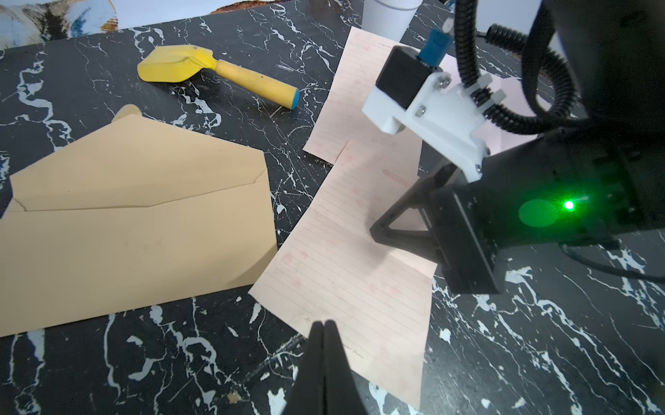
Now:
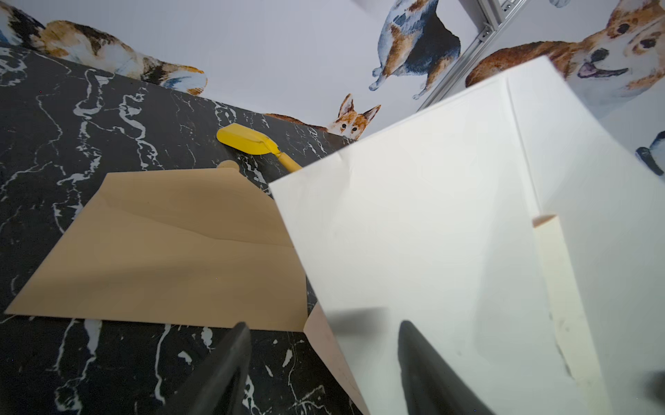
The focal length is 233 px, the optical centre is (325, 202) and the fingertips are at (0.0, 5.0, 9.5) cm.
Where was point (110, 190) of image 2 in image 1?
[21, 193]
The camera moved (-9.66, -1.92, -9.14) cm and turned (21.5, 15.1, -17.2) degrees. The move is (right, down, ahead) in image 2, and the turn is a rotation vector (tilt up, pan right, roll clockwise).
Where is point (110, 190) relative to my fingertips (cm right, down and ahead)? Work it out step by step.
Same point in image 1: (21, 193)
Lens distortion: small
Corrected for the turn = (21, 193) rotated by (-21.5, -15.1, 17.2) degrees = (-206, 148)
Shift in x = -206 - 110 = -316 px
Pixels from centre = -206 - 325 = -531 px
Depth = (focal length × move right - pixels from centre × move ahead) / shift = (233 × (-9.66) - (-531) × (-9.14)) / (-316) = (-2250.78 - 4853.34) / (-316) = -7104.12 / (-316) = 22.5 cm
Right of the camera = (x - centre x) × depth / focal length = (110 - 325) × 22.5 / 233 = -20.8 cm
Down from the camera = (y - centre y) × depth / focal length = (190 - 202) × 22.5 / 233 = -1.2 cm
Offset = (right, down, depth) - fingertips = (-20.8, -1.2, 22.5) - (0.0, 5.0, 9.5) = (-20.8, -6.2, 13.0) cm
Between the fingers? no
